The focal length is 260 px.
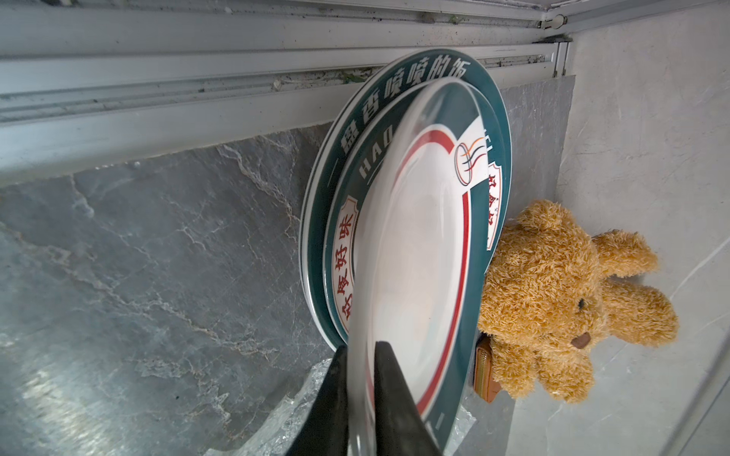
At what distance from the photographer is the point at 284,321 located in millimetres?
152

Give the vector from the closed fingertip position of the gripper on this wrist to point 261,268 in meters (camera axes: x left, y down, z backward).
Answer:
(0.055, -0.027, -0.041)

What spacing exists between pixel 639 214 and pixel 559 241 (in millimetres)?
263

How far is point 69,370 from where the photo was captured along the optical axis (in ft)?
0.33

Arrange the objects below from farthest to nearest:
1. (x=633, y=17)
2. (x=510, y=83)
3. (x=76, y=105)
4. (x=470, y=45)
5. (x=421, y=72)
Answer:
(x=633, y=17), (x=510, y=83), (x=470, y=45), (x=421, y=72), (x=76, y=105)

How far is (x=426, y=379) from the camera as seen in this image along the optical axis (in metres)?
0.17

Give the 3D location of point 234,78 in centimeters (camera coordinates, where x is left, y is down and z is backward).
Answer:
(6.0, -6.3, -11.8)

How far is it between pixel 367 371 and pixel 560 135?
420mm

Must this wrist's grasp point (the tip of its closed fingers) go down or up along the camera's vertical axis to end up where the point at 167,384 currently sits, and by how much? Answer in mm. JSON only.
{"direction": "down", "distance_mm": 23}

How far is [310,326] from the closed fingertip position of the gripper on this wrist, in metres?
0.08

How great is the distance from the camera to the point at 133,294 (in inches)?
4.21

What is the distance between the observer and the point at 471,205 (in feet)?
0.62

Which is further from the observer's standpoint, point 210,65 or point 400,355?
point 400,355

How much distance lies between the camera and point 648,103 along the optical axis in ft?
1.06

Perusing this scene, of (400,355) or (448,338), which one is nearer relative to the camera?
(400,355)

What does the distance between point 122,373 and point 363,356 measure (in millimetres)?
112

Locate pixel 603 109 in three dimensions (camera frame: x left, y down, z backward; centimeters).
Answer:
(-33.8, -14.8, -35.7)

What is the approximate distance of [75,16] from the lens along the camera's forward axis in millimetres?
88

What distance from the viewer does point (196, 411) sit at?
0.13 metres

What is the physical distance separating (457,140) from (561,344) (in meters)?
0.21

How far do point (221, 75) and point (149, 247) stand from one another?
77mm

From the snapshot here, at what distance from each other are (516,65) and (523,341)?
0.28 m

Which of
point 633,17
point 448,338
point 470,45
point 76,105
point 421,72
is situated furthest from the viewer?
point 633,17

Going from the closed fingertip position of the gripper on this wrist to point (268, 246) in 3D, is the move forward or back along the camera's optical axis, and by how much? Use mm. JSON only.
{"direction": "forward", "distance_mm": 41}

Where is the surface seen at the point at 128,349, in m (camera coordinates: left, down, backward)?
(0.102, 0.052, -0.110)

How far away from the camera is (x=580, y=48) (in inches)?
13.90

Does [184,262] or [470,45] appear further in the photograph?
[470,45]
